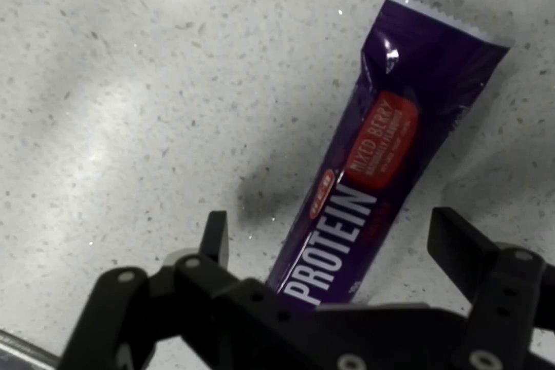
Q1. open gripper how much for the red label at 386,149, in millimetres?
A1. ~20 millimetres.

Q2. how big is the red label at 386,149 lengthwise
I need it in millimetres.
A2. ~36 millimetres.

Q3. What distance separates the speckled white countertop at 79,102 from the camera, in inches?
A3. ~6.3 inches.

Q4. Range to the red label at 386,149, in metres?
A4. ~0.142 metres.

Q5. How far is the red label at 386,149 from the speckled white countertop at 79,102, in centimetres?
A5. ~12.7 centimetres.

